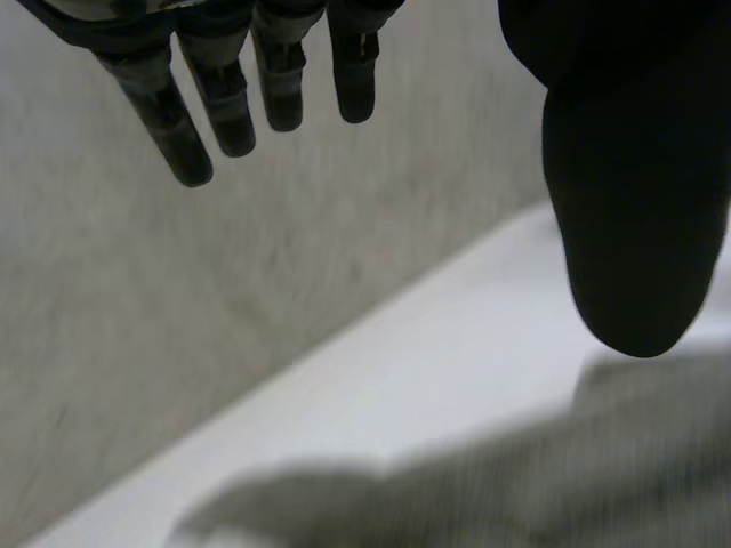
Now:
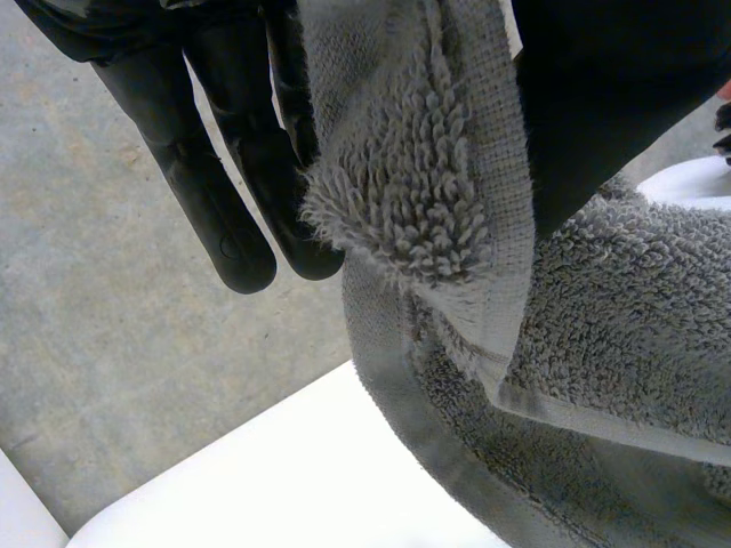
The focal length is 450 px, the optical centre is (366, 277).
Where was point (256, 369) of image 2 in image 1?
[42, 468]
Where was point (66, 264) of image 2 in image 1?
out of view
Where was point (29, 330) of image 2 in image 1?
out of view
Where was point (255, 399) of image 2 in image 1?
[38, 512]
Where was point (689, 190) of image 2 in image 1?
[541, 232]
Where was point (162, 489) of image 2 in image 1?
out of view
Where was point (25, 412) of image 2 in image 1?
out of view
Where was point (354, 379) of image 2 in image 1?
[184, 467]
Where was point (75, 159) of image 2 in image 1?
out of view
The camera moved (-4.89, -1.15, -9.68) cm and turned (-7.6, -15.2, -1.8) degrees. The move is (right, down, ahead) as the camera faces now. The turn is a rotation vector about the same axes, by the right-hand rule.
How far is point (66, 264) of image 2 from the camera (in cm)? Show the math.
Match in image 1: out of view, so can't triangulate
Depth ≈ 58.9 cm
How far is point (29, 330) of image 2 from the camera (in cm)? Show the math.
Match in image 1: out of view, so can't triangulate
Depth ≈ 58.1 cm
